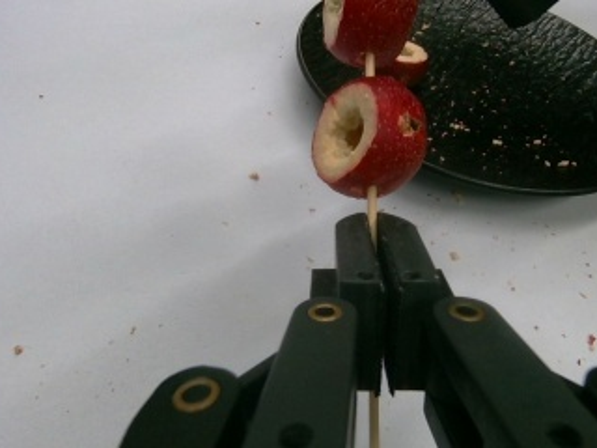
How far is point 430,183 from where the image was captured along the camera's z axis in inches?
7.72

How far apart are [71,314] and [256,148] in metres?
0.11

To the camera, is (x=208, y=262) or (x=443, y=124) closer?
(x=208, y=262)

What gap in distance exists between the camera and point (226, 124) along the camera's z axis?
0.701 feet

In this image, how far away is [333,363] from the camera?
0.193 ft

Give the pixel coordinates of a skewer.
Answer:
[370, 202]

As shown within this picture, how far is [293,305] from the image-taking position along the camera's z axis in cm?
15.3

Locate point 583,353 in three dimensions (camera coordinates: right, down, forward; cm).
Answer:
(10.9, 5.0, 14.5)

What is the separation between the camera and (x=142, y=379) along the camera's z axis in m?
0.14

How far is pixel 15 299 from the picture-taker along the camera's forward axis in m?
0.15

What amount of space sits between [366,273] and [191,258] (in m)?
0.10

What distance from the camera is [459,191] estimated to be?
0.638 ft

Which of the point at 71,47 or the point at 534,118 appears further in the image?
the point at 71,47

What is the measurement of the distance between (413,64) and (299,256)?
125mm

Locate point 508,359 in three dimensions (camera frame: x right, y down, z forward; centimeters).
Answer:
(3.1, 2.0, 5.6)

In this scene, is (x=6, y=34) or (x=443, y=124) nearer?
(x=443, y=124)

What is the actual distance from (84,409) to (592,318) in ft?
0.62

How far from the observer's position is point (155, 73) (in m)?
0.24
